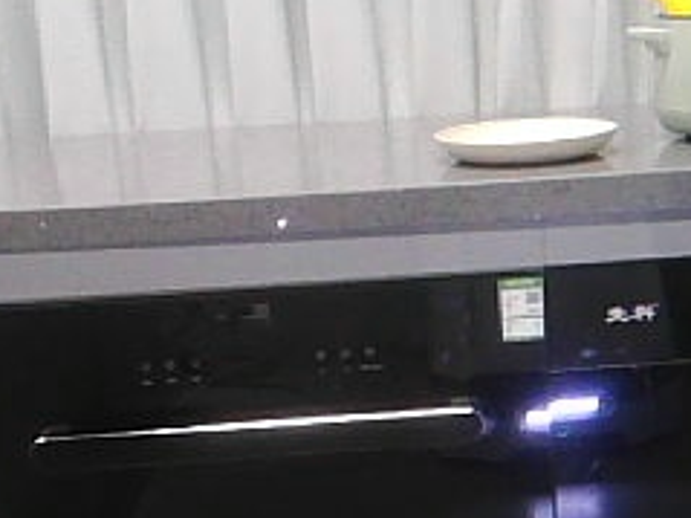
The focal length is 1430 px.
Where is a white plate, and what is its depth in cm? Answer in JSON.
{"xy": [556, 137], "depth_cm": 157.3}
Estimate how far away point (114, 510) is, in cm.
146.1
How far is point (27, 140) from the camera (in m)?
1.934
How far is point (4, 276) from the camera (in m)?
1.389
